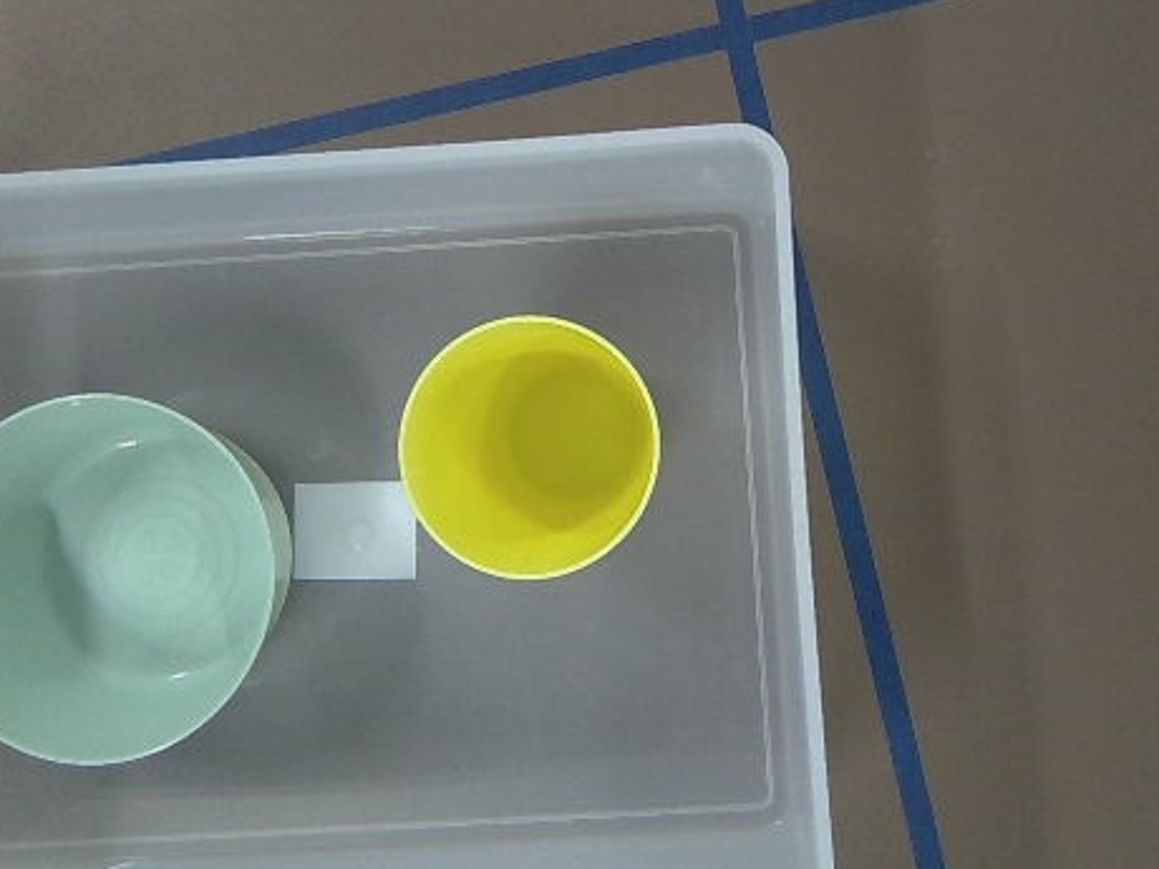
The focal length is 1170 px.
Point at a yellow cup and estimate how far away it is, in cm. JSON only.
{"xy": [530, 437], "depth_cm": 41.9}
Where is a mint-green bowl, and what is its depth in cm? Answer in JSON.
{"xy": [104, 545], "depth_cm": 42.0}
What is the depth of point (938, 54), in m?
0.43
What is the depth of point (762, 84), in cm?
43.1
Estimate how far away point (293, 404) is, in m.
0.43
